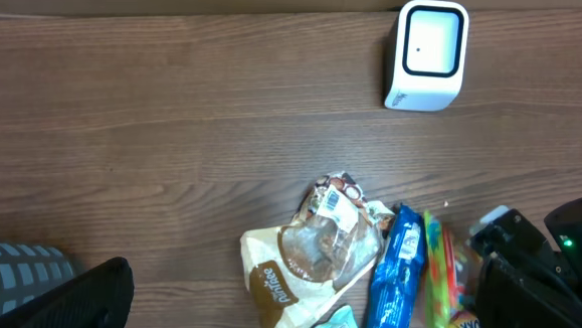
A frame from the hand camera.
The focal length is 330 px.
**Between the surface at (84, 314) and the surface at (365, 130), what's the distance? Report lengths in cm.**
They're about 42.7 centimeters apart.

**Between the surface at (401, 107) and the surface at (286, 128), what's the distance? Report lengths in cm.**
They're about 16.4 centimeters apart.

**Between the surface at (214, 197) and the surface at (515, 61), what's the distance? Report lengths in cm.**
They're about 48.9 centimeters apart.

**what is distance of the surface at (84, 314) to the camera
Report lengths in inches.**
I'd estimate 2.6 inches.

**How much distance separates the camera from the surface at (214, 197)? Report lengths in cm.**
Roughly 43.8 centimeters.

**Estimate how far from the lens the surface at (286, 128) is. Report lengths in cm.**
It's roughly 45.9 centimeters from the lens.

